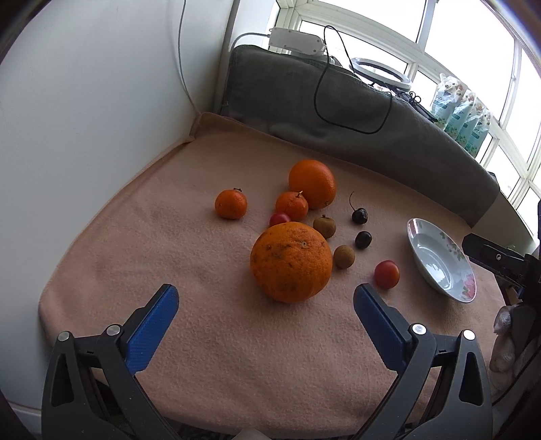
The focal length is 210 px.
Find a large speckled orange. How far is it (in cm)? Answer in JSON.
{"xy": [290, 257], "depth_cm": 15.8}
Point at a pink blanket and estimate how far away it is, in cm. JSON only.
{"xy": [237, 359], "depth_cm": 13.3}
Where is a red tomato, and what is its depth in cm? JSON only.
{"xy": [385, 272], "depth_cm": 20.4}
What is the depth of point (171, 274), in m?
0.17
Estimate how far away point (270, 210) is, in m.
0.27
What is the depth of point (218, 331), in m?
0.15
